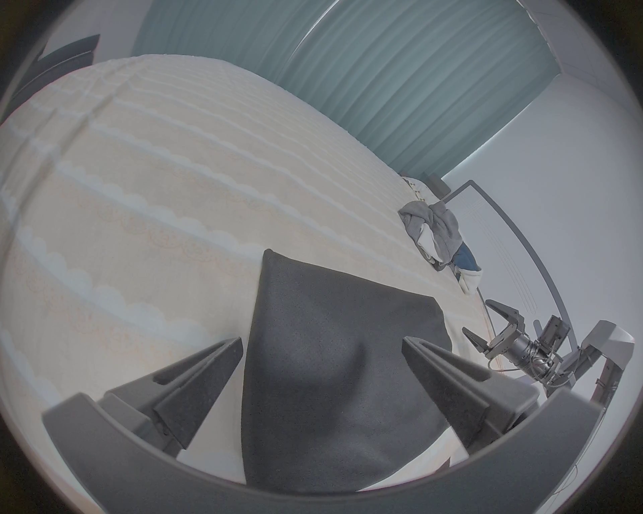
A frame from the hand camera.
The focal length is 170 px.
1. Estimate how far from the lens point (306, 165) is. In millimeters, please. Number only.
300
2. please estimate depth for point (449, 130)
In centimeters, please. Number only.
108.4
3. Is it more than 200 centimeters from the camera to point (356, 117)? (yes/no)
no
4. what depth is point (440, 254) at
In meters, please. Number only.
0.424
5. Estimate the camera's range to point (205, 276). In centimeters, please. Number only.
11.0
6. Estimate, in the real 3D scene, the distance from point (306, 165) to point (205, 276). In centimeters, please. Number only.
27.2
